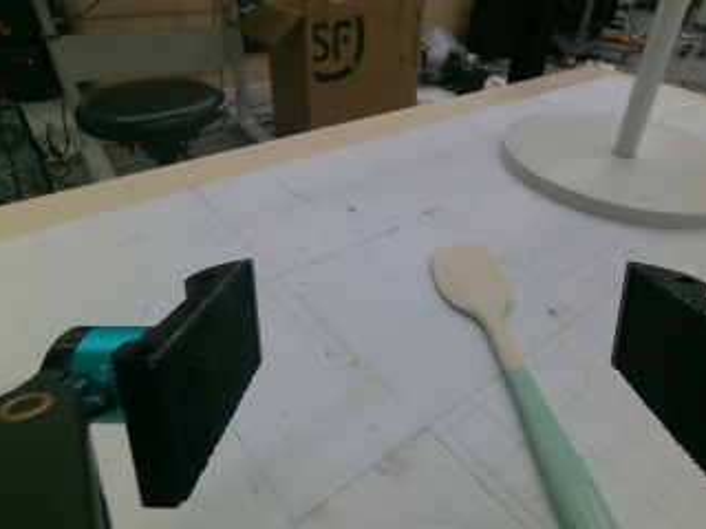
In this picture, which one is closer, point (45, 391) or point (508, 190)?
point (45, 391)

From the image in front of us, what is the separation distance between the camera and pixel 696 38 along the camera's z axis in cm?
354.2

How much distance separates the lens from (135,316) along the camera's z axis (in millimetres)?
257

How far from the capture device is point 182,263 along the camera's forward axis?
295 millimetres

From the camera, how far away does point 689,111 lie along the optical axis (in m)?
0.565

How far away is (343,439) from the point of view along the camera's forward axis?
7.76 inches

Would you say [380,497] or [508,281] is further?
[508,281]

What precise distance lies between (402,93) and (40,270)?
5.516 feet

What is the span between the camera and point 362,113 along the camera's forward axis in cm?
175.0

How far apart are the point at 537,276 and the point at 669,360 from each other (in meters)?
0.215

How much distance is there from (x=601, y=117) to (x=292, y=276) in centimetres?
39.6

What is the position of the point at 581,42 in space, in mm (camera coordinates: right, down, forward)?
(1587, -1543, 3195)

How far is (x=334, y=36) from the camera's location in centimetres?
153.7

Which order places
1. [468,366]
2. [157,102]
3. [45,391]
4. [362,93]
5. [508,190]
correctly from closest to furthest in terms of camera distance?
[45,391] < [468,366] < [508,190] < [157,102] < [362,93]

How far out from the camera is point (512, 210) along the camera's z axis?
1.158 ft

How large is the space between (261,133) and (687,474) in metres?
1.956

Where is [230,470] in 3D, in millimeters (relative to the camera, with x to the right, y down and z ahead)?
(-46, 79, 187)

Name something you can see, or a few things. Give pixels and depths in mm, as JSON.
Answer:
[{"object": "spatula", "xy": [512, 364], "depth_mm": 227}]
